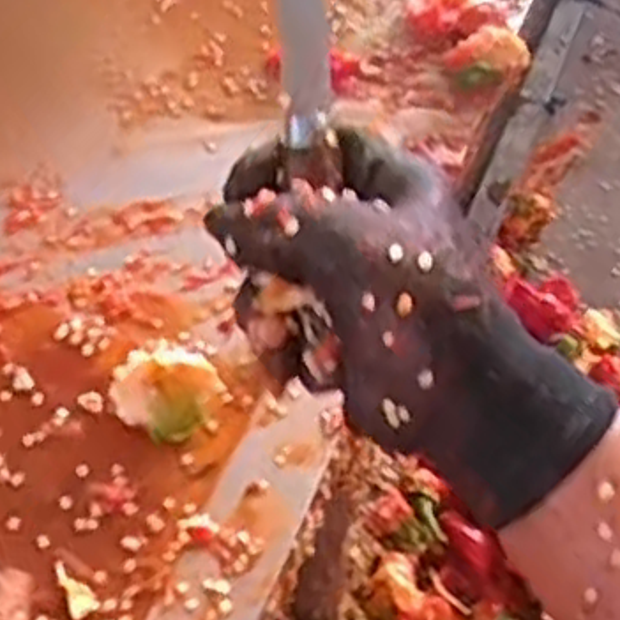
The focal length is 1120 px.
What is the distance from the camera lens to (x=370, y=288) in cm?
33.7

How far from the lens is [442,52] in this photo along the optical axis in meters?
0.628

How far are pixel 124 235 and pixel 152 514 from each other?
0.153 meters

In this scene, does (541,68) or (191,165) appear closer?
(191,165)

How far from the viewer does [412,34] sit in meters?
0.640

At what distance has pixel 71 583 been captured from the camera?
0.466 metres

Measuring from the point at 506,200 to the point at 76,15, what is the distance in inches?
19.93

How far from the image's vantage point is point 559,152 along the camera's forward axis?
1105mm

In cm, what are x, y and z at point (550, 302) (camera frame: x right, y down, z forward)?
(21.7, -0.6, 100.6)

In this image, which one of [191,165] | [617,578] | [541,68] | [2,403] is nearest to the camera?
[617,578]

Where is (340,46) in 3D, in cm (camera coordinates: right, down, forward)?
(1.8, -15.4, 64.8)

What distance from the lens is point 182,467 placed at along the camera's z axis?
1.635ft

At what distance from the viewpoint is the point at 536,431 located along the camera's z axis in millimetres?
340

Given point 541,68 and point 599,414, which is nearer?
point 599,414

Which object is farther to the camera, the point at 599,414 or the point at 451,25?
the point at 451,25

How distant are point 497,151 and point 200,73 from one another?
0.487 m

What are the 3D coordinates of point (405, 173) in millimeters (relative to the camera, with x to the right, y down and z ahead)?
(31, -44, 363)

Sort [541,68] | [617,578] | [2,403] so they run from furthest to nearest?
[541,68] > [2,403] > [617,578]

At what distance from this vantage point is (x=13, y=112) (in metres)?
0.616

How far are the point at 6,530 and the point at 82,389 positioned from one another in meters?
0.071

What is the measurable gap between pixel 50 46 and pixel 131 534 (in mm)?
303

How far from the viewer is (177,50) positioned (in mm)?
645

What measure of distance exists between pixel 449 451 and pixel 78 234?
0.281 meters
